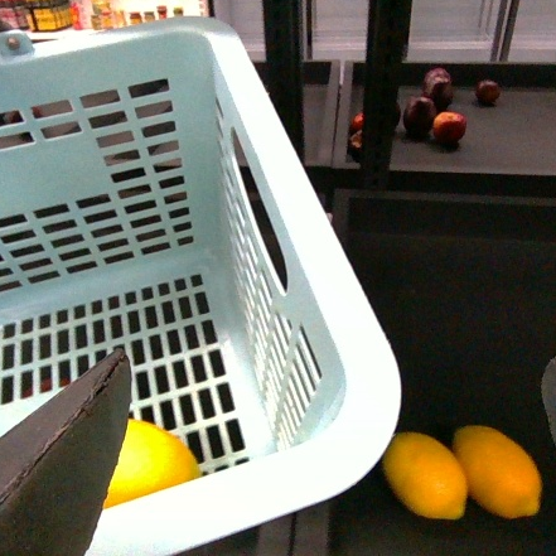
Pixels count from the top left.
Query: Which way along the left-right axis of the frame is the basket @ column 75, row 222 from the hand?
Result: Left.
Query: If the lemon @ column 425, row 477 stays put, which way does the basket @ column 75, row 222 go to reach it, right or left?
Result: Right.
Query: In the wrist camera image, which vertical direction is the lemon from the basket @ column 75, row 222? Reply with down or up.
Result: Down.
